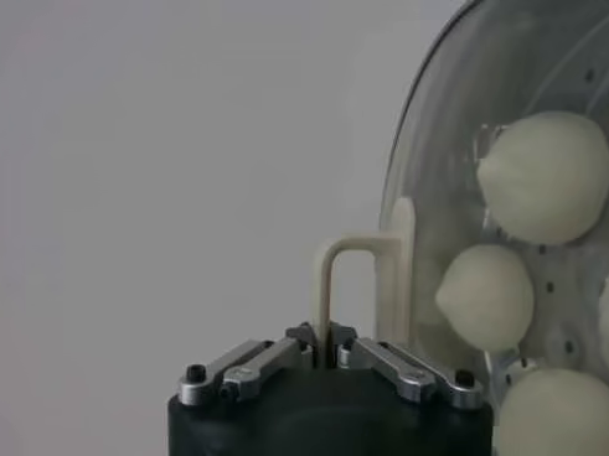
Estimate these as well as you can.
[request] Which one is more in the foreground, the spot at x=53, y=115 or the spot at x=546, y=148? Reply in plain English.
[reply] Checking the spot at x=53, y=115 against the spot at x=546, y=148, the one with less depth is the spot at x=546, y=148.
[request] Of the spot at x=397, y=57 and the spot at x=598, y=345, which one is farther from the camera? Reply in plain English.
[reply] Of the spot at x=598, y=345 and the spot at x=397, y=57, the camera is farther from the spot at x=397, y=57.
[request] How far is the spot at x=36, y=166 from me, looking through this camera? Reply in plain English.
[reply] As far as I can tell, the spot at x=36, y=166 is 0.489 metres from the camera.
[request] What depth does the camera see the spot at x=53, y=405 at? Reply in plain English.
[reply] As far as I can tell, the spot at x=53, y=405 is 0.512 metres from the camera.
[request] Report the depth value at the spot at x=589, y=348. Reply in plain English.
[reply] The distance between the camera and the spot at x=589, y=348 comes out to 0.227 metres.
